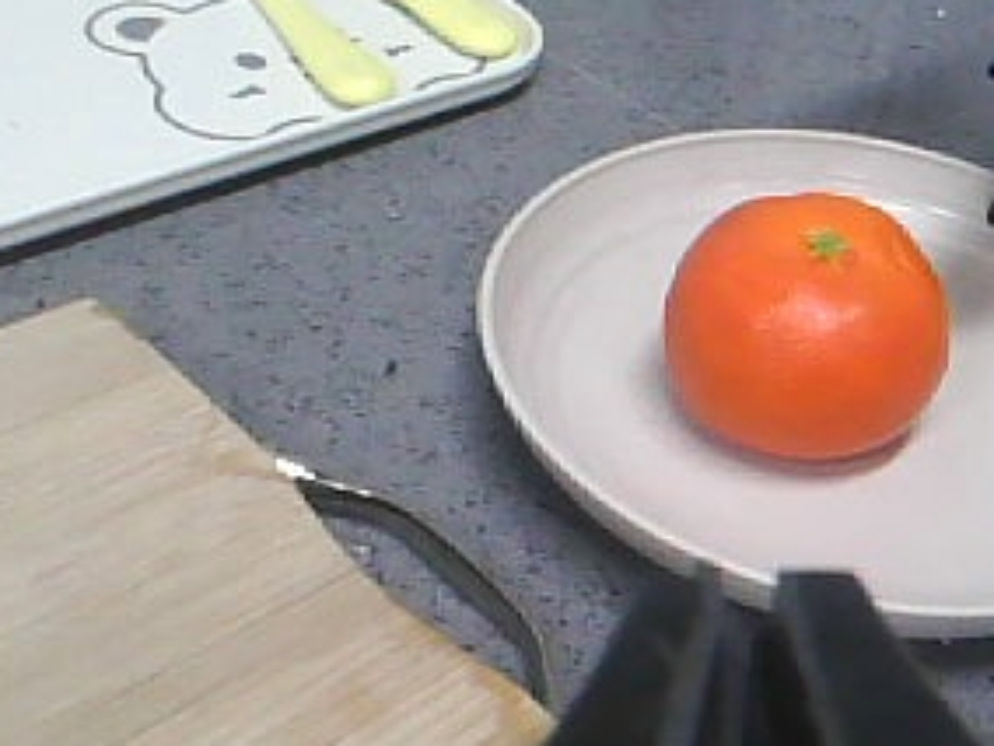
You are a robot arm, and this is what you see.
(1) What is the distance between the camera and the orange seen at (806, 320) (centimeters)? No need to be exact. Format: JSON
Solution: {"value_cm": 41}
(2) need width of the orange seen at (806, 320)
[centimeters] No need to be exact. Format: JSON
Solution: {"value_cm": 7}
